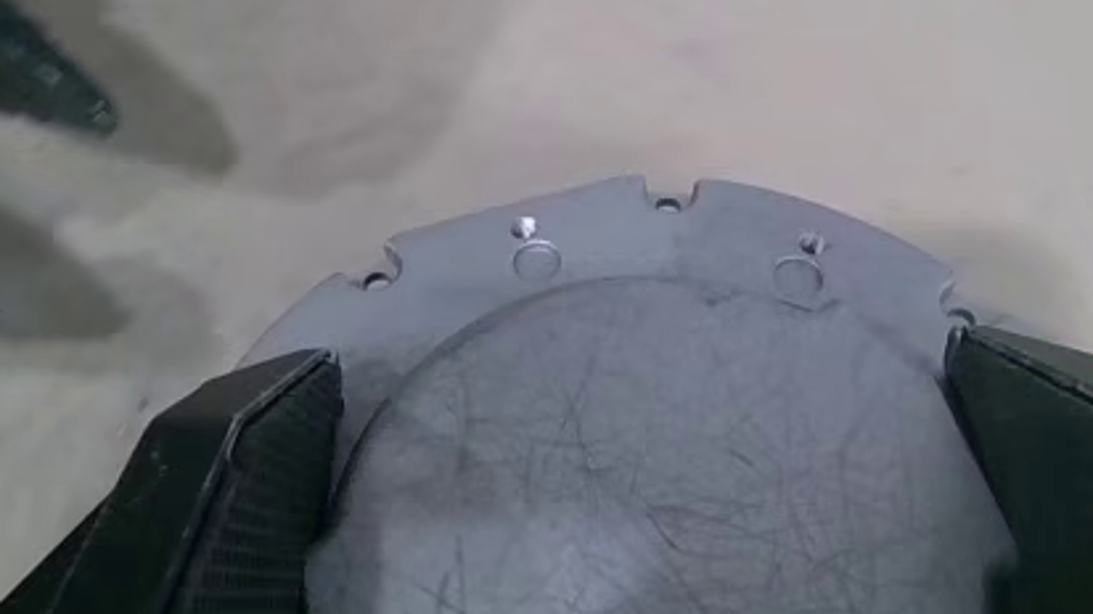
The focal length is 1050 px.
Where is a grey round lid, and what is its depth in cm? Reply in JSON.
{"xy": [652, 567], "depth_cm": 9.0}
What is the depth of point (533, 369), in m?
0.10
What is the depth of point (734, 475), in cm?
9.5
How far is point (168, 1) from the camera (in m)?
0.18
